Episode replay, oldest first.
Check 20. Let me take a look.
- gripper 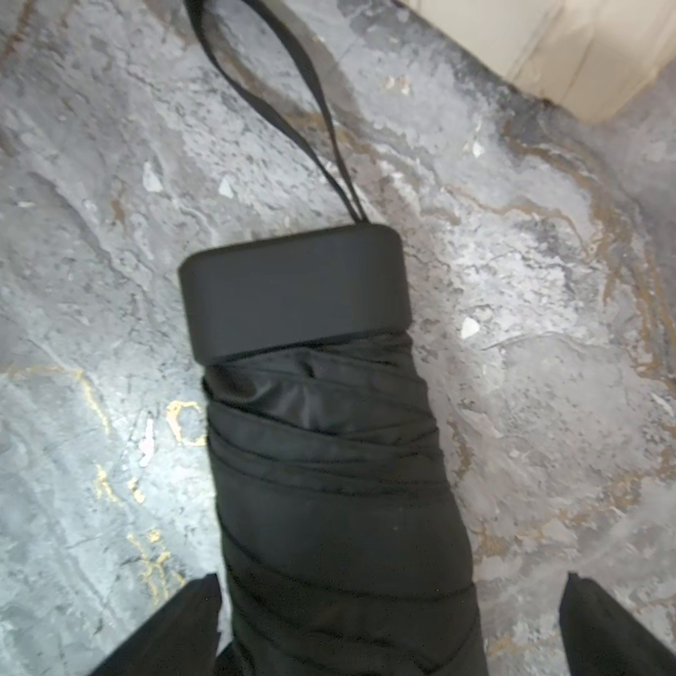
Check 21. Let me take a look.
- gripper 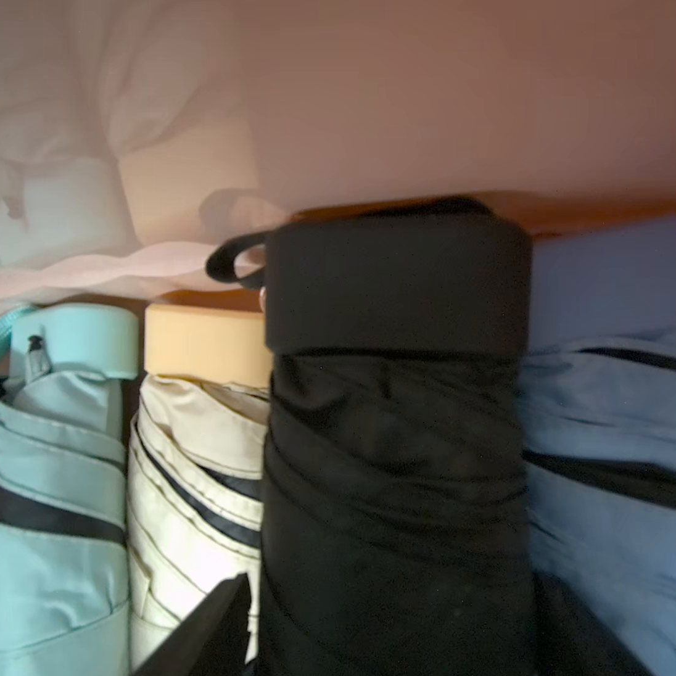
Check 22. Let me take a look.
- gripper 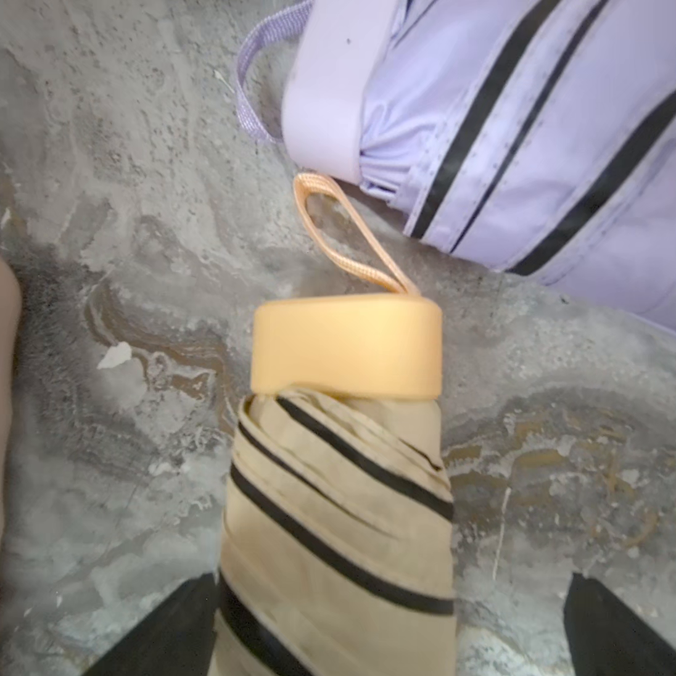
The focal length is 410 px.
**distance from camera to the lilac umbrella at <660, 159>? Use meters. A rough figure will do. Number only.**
0.09

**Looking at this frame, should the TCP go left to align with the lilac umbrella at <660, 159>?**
No.

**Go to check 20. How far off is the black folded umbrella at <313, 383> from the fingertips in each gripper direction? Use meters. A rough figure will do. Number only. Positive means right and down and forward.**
-0.02, -0.04, +0.02

